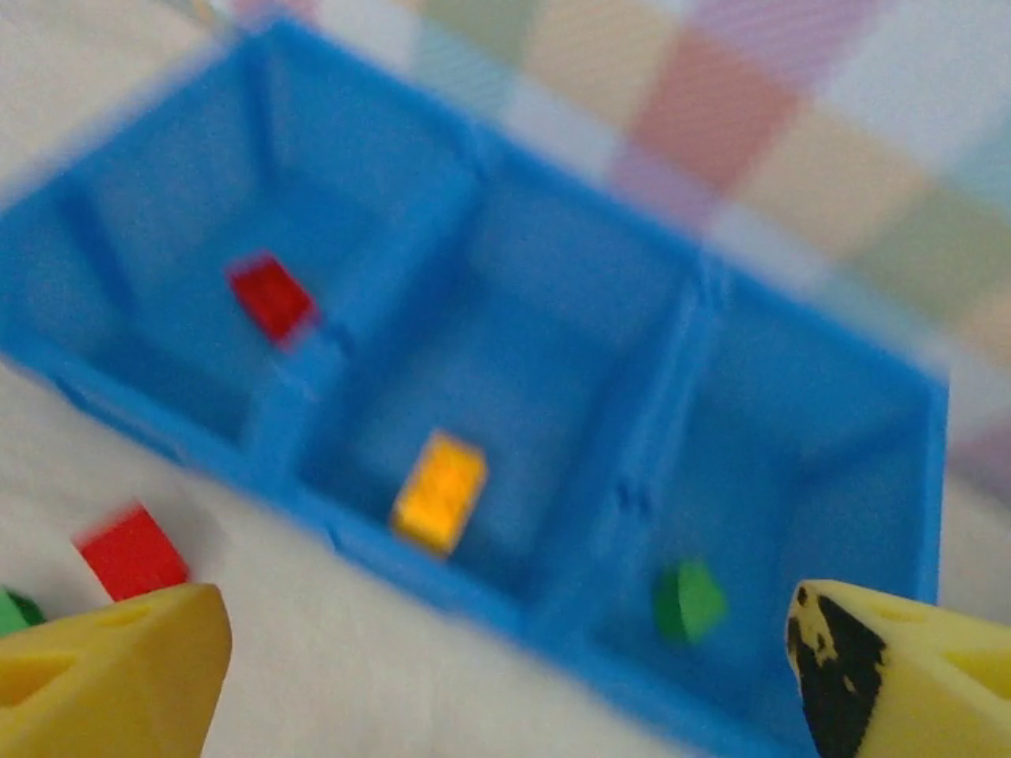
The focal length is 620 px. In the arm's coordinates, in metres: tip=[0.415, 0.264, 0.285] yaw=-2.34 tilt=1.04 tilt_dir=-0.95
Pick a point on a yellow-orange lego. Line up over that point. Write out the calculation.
Yellow-orange lego: at (433, 506)
Spot straight below the gripper: (359, 717)
Offset right in the picture ≈ 0.024 m
Offset up in the picture ≈ 0.094 m
Picture right, in the arm's axes = (cos(yaw), sin(yaw)) = (cos(-2.34), sin(-2.34)) = (-0.696, -0.718)
Picture up, in the arm's axes = (-sin(yaw), cos(yaw)) = (0.718, -0.696)
Move = offset right × picture right + offset up × picture up = 0.024 × (-0.696, -0.718) + 0.094 × (0.718, -0.696) = (0.051, -0.083) m
New position = tip + move = (0.415, 0.264) + (0.051, -0.083) = (0.466, 0.181) m
Distance to move = √(0.051² + (-0.083)²) = 0.097 m
Lined up to begin with (within 0.02 m)? 0.097 ≥ 0.02, so no
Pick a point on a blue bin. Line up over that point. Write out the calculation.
Blue bin: at (665, 414)
Spot straight below the gripper: (359, 717)
Offset right in the picture ≈ 0.119 m
Offset up in the picture ≈ 0.123 m
Picture right, in the arm's axes = (cos(yaw), sin(yaw)) = (cos(-2.34), sin(-2.34)) = (-0.696, -0.718)
Picture up, in the arm's axes = (-sin(yaw), cos(yaw)) = (0.718, -0.696)
Move = offset right × picture right + offset up × picture up = 0.119 × (-0.696, -0.718) + 0.123 × (0.718, -0.696) = (0.005, -0.171) m
New position = tip + move = (0.415, 0.264) + (0.005, -0.171) = (0.420, 0.093) m
Distance to move = √(0.005² + (-0.171)²) = 0.171 m
Lined up to begin with (within 0.02 m)? 0.171 ≥ 0.02, so no
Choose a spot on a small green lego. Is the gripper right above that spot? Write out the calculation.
Small green lego: at (689, 604)
Spot straight below the gripper: (359, 717)
Offset right in the picture ≈ 0.168 m
Offset up in the picture ≈ 0.055 m
Picture right, in the arm's axes = (cos(yaw), sin(yaw)) = (cos(-2.34), sin(-2.34)) = (-0.696, -0.718)
Picture up, in the arm's axes = (-sin(yaw), cos(yaw)) = (0.718, -0.696)
Move = offset right × picture right + offset up × picture up = 0.168 × (-0.696, -0.718) + 0.055 × (0.718, -0.696) = (-0.077, -0.159) m
New position = tip + move = (0.415, 0.264) + (-0.077, -0.159) = (0.338, 0.105) m
Distance to move = √((-0.077)² + (-0.159)²) = 0.177 m
Lined up (within 0.02 m)? 0.177 ≥ 0.02, so no
